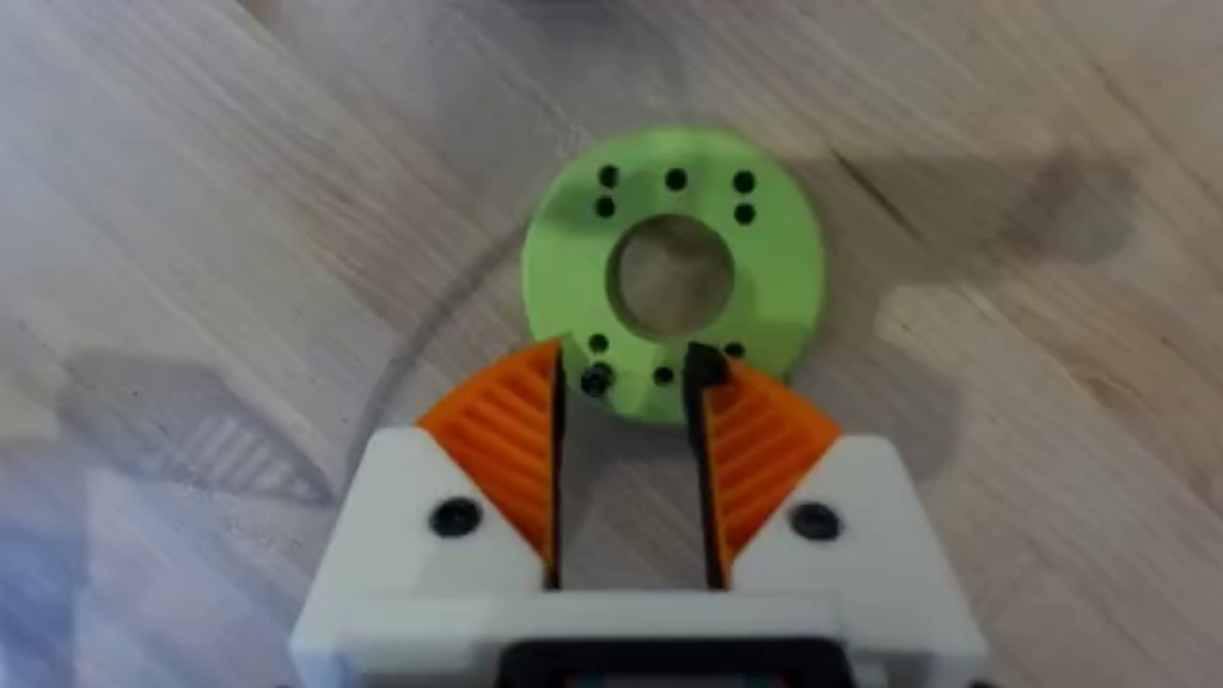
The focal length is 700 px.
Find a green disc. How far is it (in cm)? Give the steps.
Position in the image: (614, 190)
Opposite edges: (531, 332), (807, 205)
Apparent size = sqrt((807 - 531)^2 + (332 - 205)^2) = 304 px
Physical size ≈ 8.9 cm
Distance = focal length * physical size / apparent size = 700 * 8.9 / 304 = 20.5 cm
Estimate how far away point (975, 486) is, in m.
0.221
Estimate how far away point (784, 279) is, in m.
0.198
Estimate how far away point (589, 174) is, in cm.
19.9
